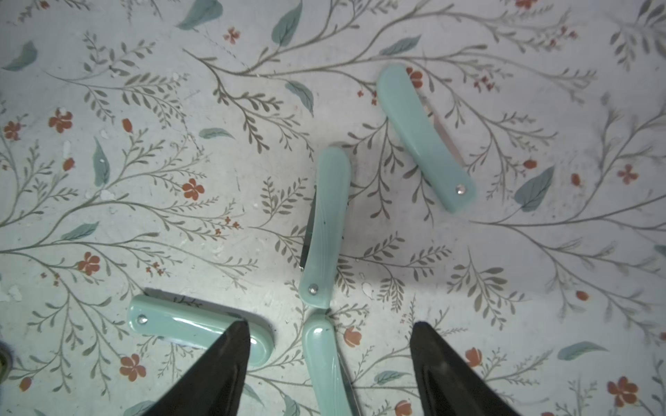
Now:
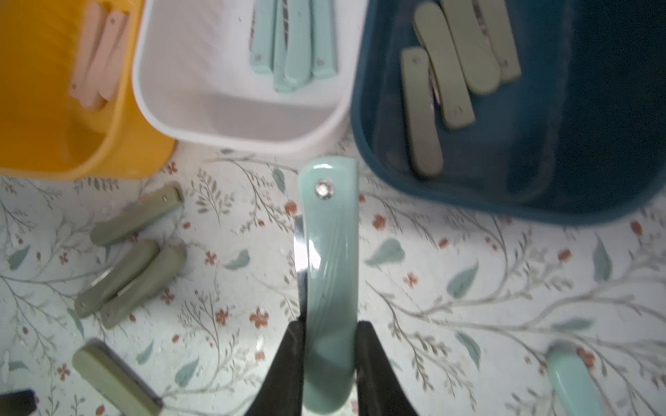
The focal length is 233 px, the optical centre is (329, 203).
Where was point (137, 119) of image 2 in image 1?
out of view
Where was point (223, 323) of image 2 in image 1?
[14, 137]
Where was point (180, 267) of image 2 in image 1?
out of view
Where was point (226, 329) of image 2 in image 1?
[19, 143]
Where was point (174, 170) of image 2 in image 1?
out of view
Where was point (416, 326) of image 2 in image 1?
[243, 84]
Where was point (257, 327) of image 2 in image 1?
[58, 130]
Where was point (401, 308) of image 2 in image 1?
[223, 68]
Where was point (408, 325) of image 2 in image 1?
[233, 85]
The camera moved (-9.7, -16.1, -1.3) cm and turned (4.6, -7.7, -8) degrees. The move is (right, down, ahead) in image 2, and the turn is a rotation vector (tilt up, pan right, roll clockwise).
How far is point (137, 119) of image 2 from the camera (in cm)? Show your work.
Match in image 1: out of view, so can't triangulate
Depth by eye: about 18.0 cm
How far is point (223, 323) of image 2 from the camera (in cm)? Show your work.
Match in image 1: (14, 137)
Lens distortion: small, but non-square pixels can throw off triangulation
Depth by eye: about 21.1 cm
